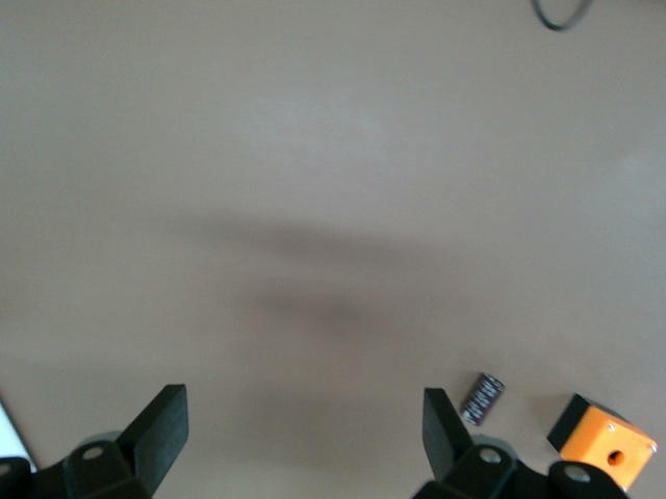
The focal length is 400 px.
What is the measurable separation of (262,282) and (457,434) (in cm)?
39.9

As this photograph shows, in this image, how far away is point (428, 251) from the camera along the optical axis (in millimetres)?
493

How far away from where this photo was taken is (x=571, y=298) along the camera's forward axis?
50.9 centimetres

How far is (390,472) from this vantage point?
0.547 metres

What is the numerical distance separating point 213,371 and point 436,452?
43.8 cm

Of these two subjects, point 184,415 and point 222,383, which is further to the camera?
point 222,383

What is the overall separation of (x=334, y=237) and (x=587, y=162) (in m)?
0.317

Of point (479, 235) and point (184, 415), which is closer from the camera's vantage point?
point (184, 415)

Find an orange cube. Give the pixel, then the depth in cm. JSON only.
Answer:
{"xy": [603, 446], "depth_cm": 47.7}

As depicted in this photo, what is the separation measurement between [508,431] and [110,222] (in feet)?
1.897

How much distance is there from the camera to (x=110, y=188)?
470mm

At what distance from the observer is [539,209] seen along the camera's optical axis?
488mm

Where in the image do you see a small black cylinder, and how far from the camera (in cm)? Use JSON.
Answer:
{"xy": [481, 397], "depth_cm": 50.6}

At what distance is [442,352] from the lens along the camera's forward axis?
0.518m

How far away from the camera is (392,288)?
1.642 ft

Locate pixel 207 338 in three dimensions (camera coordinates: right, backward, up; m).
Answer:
(-0.161, -0.506, -0.110)

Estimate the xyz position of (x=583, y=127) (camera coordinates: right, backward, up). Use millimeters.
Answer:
(293, -472, 147)

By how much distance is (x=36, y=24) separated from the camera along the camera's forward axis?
1.433 ft

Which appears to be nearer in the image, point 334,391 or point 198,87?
point 198,87
